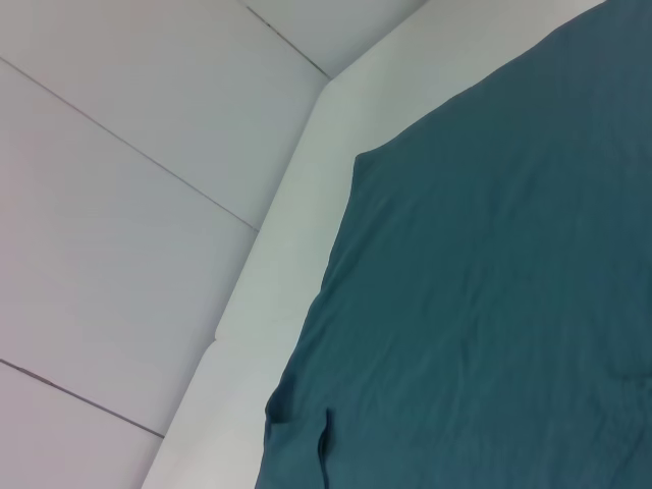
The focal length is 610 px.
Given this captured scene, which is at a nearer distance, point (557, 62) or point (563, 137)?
point (563, 137)

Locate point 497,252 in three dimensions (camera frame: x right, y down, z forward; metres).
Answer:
(0.141, 0.004, 0.525)

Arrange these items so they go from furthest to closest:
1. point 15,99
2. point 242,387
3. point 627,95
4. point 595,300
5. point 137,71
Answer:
point 137,71 → point 15,99 → point 242,387 → point 627,95 → point 595,300

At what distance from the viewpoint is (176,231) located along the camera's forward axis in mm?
1020

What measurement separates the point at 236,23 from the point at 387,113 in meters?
0.42

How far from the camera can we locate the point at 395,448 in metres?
0.49

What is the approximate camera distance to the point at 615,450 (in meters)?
0.35

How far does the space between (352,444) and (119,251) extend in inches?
22.33

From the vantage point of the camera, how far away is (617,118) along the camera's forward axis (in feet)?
1.63

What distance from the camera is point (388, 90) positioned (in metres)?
0.95

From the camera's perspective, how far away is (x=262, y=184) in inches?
44.66

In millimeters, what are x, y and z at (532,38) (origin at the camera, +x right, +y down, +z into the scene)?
(220, -230, 684)

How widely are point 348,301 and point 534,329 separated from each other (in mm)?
275

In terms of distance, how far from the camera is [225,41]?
44.63 inches

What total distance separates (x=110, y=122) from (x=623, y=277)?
0.82 meters

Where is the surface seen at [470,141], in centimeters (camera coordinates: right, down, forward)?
(14.9, -11.4, 66.7)

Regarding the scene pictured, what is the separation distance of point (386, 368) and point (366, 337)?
0.200ft

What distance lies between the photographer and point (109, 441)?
0.90 metres

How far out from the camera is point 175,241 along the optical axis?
3.331 feet

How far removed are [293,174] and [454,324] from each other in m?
0.65

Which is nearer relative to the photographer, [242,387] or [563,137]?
[563,137]

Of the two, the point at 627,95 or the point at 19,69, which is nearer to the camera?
the point at 627,95

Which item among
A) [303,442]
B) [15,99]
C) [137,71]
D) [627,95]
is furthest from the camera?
[137,71]
